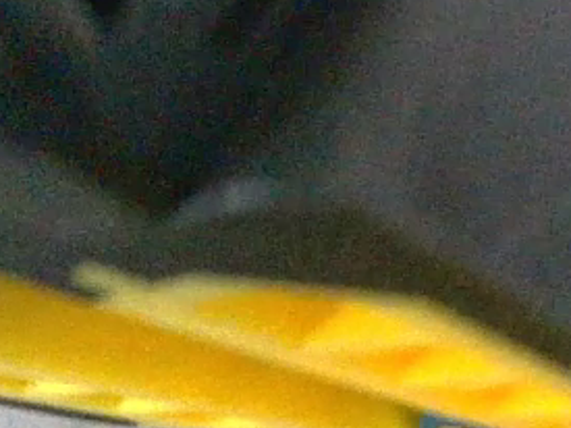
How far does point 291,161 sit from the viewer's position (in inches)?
1.30

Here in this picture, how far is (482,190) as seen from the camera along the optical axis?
3.6 cm

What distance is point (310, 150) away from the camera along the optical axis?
33 mm

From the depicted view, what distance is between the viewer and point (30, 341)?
0.073 metres

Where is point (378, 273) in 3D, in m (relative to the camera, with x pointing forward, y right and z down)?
(0.036, 0.004, 0.003)

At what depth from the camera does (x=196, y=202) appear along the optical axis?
3.4cm

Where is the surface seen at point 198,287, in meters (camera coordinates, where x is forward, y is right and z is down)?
(0.039, -0.004, 0.003)

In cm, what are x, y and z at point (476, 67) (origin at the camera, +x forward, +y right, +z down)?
(3.8, 0.9, -0.7)

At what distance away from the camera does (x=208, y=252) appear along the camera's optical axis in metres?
0.036

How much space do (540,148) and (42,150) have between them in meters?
0.024

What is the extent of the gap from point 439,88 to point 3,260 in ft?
0.071

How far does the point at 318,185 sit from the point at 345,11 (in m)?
0.011

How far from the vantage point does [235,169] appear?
34mm

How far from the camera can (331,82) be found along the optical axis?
35 millimetres

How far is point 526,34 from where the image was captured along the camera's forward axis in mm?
41

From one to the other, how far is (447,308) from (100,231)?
16 mm
